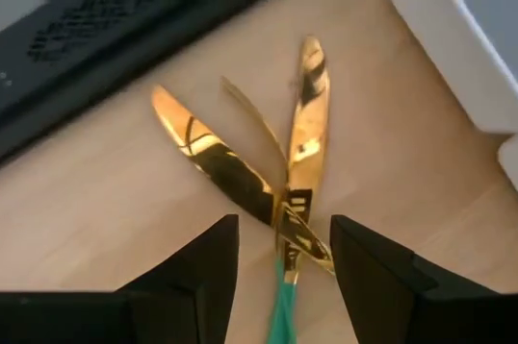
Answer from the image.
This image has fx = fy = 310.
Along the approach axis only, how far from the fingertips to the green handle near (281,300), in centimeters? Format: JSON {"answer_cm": 3.5}
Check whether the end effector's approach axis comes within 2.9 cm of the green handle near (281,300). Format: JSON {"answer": false}
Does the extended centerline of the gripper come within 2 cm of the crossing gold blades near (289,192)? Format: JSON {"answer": true}
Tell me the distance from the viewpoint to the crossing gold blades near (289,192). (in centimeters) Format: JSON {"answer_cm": 16.2}
